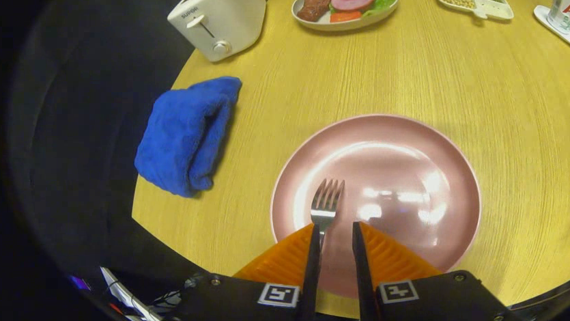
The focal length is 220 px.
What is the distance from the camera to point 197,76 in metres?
0.401

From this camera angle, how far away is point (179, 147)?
257 millimetres

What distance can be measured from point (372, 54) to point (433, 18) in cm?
15.7

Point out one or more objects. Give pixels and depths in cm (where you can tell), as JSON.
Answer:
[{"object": "bottle", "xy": [564, 2]}, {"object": "silver fork", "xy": [327, 200], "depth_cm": 20.5}, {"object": "white toaster", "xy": [219, 18], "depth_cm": 27.0}, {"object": "round wooden table", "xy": [411, 69], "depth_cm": 22.3}, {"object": "pink plate", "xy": [398, 158], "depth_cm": 19.8}, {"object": "folded blue towel", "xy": [188, 134], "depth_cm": 25.9}]

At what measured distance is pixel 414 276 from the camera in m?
0.074

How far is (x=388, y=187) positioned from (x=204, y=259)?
27.5 centimetres

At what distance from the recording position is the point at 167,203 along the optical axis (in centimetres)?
33.7

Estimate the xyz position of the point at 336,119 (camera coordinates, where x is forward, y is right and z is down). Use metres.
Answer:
(0.246, 0.060, -0.055)

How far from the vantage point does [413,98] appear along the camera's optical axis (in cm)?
21.2

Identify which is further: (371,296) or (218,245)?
(218,245)

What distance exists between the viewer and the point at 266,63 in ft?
1.084

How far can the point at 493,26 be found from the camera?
16.6cm

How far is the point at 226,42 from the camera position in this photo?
0.324 meters

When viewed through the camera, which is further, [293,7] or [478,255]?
[293,7]

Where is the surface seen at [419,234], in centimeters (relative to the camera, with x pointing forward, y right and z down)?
(16.9, 12.0, 8.6)

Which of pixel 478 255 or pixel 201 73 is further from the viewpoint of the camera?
pixel 201 73

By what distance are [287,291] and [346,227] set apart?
14.6 cm

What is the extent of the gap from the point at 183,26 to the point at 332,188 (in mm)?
363
